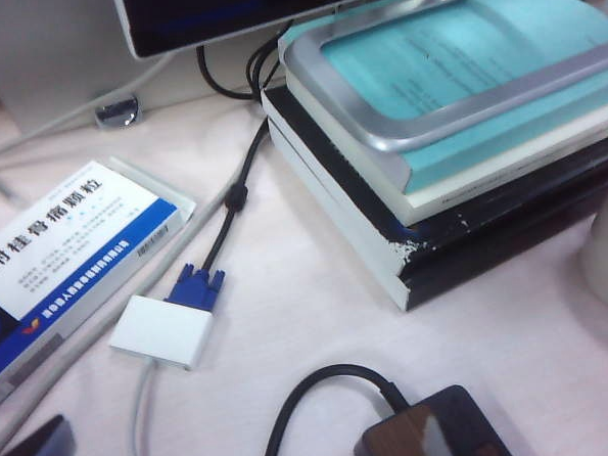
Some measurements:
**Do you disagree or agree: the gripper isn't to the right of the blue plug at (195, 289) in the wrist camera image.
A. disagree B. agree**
A

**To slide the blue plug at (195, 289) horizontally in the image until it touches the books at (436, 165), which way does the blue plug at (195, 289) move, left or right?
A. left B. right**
B

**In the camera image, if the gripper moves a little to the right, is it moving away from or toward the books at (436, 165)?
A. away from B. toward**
B

